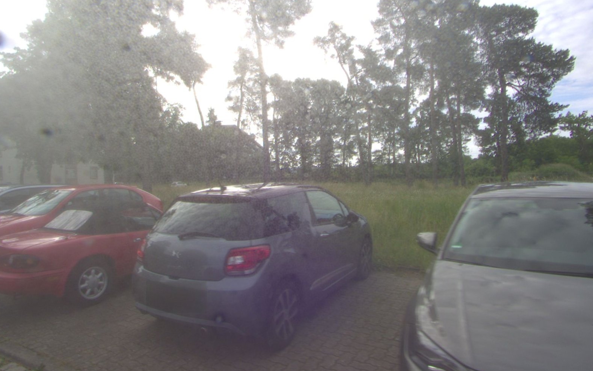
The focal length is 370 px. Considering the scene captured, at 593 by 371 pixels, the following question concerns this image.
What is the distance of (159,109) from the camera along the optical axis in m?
16.2

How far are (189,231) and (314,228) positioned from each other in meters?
1.39

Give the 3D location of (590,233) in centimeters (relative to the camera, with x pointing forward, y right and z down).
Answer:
(344, 259, 41)

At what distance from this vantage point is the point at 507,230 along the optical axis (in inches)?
142

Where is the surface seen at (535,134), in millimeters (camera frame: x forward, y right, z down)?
(40178, 24873, -5088)

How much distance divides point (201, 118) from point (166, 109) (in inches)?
1110

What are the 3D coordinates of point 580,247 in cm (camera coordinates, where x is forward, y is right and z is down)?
(324, 236, 49)

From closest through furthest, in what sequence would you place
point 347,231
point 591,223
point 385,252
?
point 591,223
point 347,231
point 385,252

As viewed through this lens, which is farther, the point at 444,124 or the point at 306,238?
the point at 444,124

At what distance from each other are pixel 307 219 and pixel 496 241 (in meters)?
1.79

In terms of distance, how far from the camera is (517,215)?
356 centimetres

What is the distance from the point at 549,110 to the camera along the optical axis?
38.3 m

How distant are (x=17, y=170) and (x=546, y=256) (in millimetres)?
67800

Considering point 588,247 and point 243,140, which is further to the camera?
point 243,140

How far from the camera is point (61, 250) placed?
418cm

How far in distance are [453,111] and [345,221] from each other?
4988 centimetres

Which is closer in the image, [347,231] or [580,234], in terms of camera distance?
[580,234]

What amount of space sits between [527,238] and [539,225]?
88cm

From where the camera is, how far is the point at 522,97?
41.5 m

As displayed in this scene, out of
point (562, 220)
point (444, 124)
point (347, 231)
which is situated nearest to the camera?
point (562, 220)

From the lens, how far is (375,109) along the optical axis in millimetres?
56142

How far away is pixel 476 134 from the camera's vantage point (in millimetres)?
50341

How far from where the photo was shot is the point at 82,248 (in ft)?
14.3
